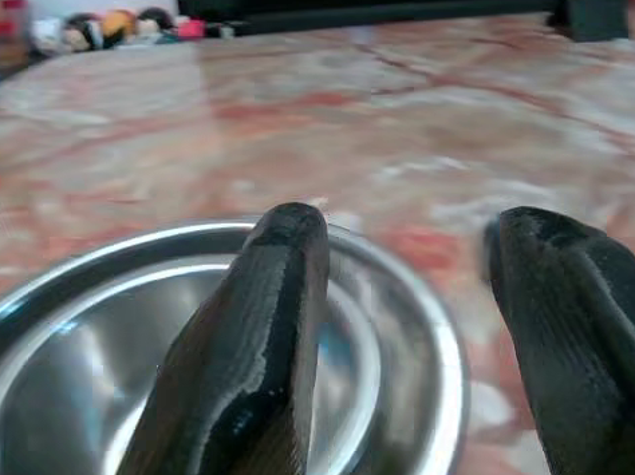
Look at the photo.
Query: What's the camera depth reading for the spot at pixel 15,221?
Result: The camera is 0.329 m from the spot at pixel 15,221.
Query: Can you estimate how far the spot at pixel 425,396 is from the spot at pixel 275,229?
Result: Around 0.080 m, point to point.
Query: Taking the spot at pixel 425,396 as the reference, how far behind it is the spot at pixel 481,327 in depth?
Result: 0.076 m farther.
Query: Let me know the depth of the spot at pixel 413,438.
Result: I'd estimate 0.133 m.
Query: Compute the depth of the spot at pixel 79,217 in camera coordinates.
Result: The camera is 0.326 m from the spot at pixel 79,217.
